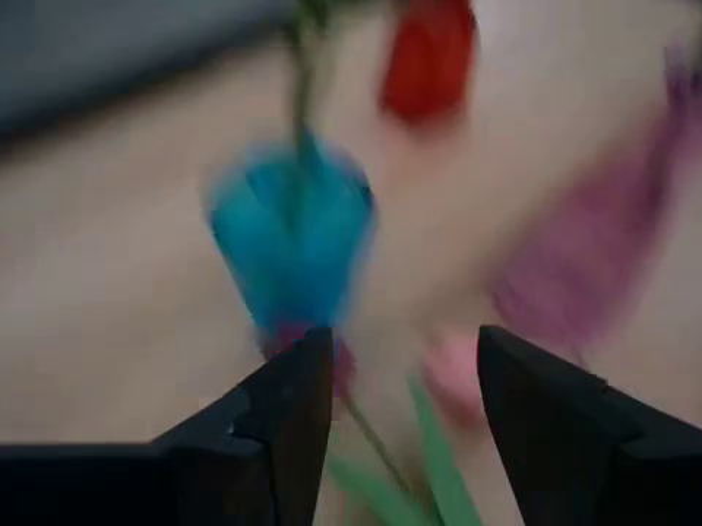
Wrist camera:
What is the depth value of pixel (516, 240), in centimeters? 29.8
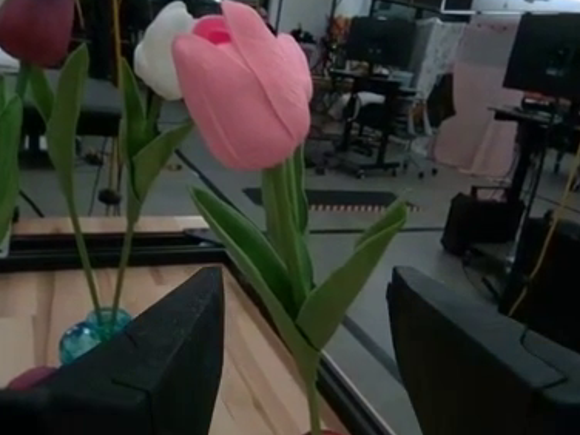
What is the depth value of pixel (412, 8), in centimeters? 516.7
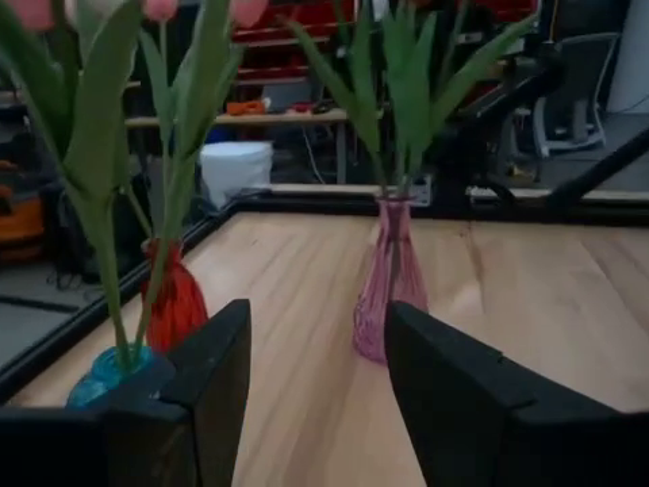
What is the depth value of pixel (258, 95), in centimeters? 308.6
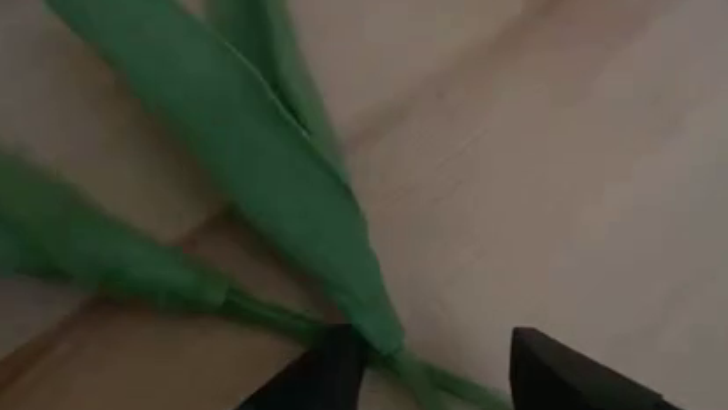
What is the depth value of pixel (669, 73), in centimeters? 13.2
